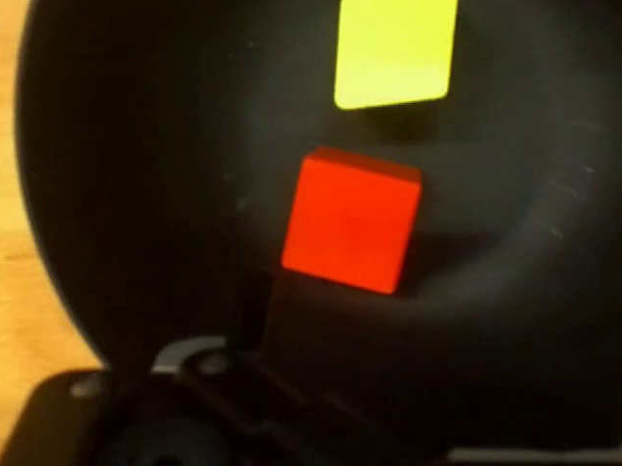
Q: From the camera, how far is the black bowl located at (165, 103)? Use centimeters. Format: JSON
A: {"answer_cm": 20.2}
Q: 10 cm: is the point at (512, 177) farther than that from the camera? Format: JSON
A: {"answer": true}
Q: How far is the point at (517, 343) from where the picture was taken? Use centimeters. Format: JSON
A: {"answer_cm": 19.8}
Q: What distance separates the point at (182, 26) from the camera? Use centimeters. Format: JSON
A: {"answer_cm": 19.5}
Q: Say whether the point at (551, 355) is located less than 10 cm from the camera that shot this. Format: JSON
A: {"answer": false}
